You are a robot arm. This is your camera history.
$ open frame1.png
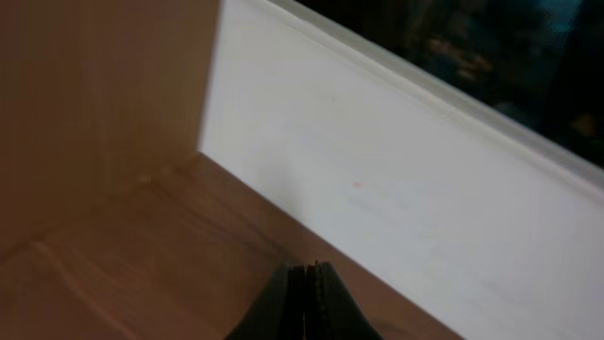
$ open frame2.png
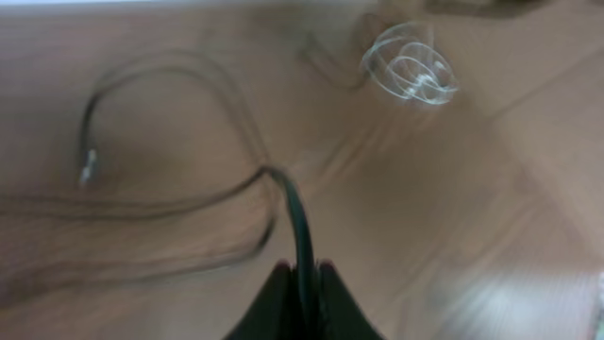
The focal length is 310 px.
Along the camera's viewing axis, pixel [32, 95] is 29.6 cm out.
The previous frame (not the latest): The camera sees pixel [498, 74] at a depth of 187.1 cm.
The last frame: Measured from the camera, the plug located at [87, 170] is 28.8 cm away.
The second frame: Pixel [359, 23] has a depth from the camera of 63.6 cm.
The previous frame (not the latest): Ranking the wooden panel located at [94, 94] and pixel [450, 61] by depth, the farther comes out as pixel [450, 61].
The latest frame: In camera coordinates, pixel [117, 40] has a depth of 36.5 cm.
